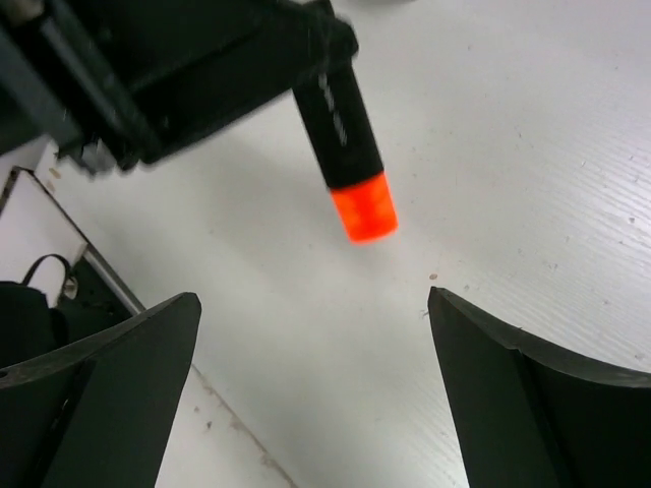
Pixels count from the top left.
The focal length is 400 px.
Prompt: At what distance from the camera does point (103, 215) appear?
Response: 0.478 meters

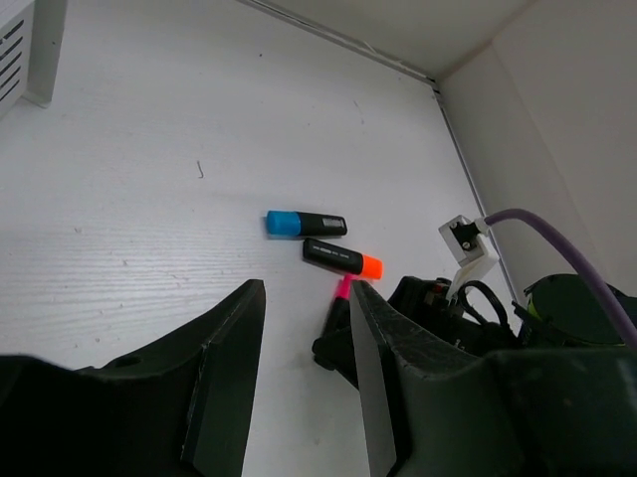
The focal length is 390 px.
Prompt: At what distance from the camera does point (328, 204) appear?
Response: 0.475 meters

